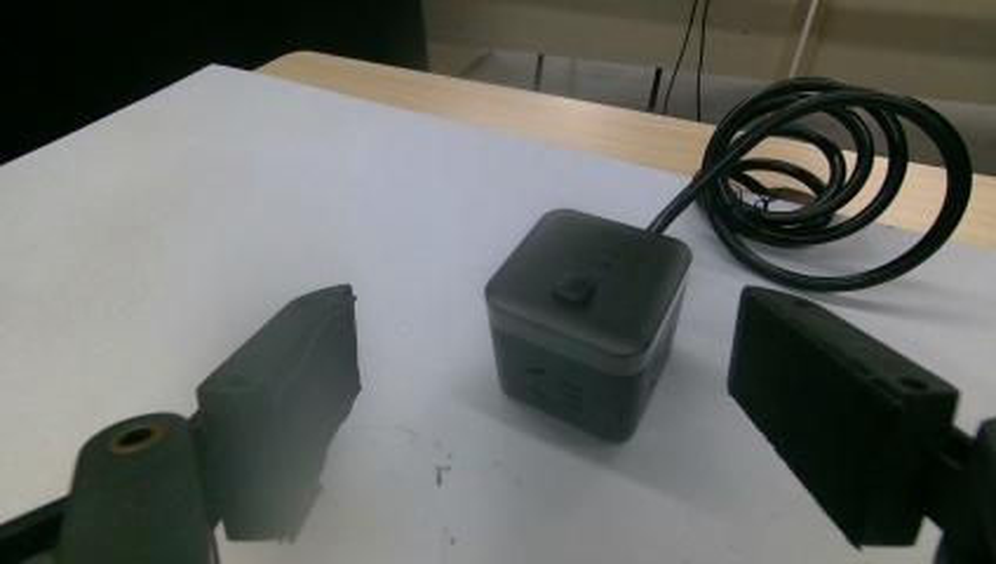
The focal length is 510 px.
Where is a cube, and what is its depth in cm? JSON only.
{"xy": [588, 318], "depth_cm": 16.5}
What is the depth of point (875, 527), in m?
0.07
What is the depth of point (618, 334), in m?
0.16
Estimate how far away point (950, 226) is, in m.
0.20
